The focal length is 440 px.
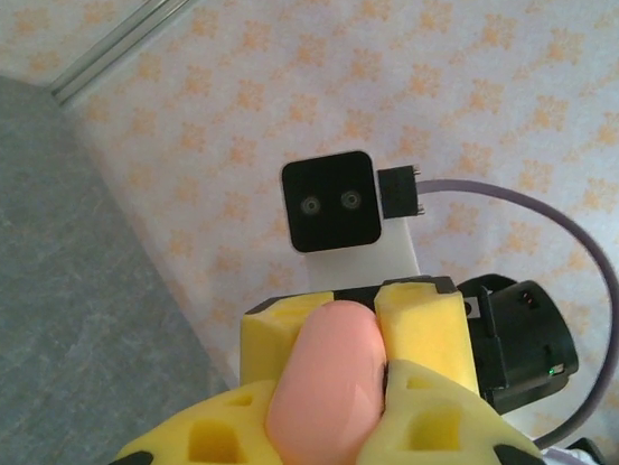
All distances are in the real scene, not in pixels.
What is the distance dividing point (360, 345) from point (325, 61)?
0.680m

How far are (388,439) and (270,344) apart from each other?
5.4 cm

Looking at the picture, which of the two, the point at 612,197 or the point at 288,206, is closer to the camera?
the point at 288,206

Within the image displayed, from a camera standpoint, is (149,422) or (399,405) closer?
(399,405)

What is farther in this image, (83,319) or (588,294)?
(588,294)

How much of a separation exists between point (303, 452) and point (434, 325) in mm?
56

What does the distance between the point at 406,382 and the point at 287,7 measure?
73.1 centimetres

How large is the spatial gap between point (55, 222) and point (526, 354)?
23.29 inches

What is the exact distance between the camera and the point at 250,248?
76.0 cm

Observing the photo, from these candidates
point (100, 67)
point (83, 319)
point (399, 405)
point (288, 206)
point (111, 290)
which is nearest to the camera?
point (399, 405)

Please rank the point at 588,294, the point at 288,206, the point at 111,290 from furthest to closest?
the point at 588,294 > the point at 111,290 > the point at 288,206

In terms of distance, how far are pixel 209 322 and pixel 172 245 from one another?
151 millimetres

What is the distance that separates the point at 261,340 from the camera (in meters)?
0.118

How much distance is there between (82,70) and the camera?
2.479 ft

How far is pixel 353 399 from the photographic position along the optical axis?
0.072m

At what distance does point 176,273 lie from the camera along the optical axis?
31.25 inches

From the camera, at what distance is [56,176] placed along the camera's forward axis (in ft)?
2.120

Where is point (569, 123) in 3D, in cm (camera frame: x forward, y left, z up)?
(63.7, -38.4, 16.0)

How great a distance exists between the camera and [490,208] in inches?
26.61

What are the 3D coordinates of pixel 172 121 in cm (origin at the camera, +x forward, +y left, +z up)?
(76.3, 23.6, 19.1)

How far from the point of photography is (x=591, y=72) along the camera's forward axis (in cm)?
62.5

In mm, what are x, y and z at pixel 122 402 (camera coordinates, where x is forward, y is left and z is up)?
(532, 225, -205)

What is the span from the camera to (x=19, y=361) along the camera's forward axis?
450 mm
